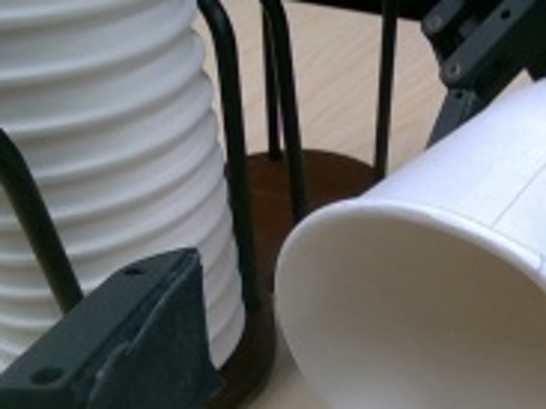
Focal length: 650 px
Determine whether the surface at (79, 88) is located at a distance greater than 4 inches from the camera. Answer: yes
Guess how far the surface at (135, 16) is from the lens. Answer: 6.5 inches
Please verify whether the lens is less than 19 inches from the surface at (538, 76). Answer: yes
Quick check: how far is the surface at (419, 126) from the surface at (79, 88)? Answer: 11.1 inches
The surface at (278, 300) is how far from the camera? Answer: 5.7 inches
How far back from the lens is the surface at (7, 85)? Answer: 6.1 inches
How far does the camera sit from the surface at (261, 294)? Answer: 10.4 inches
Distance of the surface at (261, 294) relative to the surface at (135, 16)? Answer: 5.1 inches
